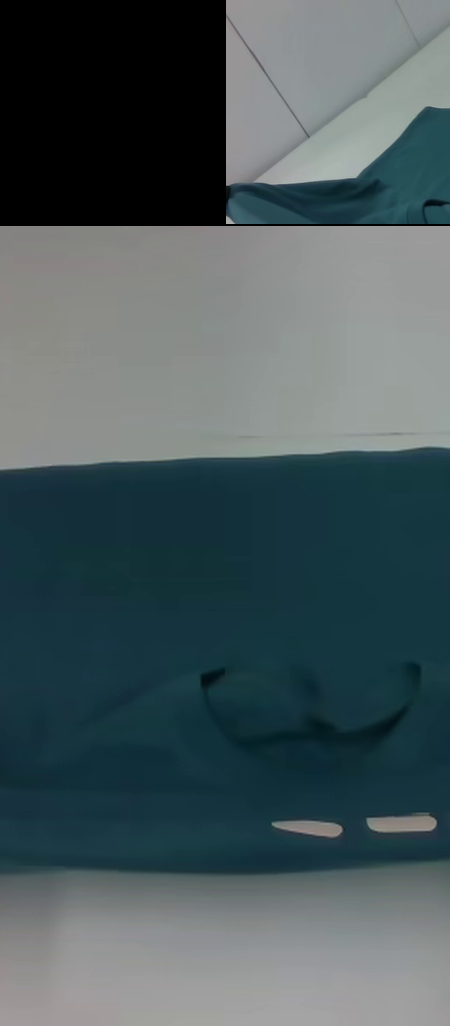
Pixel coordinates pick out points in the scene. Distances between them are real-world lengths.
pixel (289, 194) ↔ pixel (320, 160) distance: 28.7 centimetres
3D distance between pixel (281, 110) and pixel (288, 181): 20.1 centimetres
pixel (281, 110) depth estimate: 101.1 centimetres
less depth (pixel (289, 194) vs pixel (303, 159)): pixel (289, 194)
